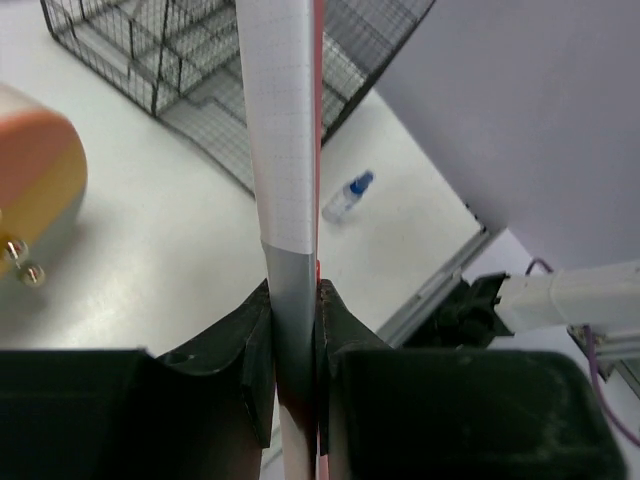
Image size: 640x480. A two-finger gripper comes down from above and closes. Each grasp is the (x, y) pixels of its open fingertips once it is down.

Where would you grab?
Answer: [[346, 176], [366, 199]]

